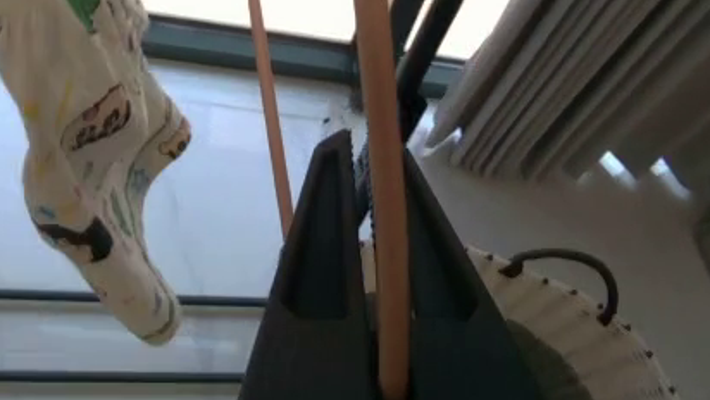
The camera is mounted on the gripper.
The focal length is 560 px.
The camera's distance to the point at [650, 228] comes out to 4.8 feet.
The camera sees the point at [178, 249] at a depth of 3.7 feet.
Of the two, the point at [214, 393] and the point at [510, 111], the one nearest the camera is the point at [214, 393].
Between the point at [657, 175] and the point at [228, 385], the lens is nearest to the point at [228, 385].
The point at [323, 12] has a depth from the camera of 4.6 feet.
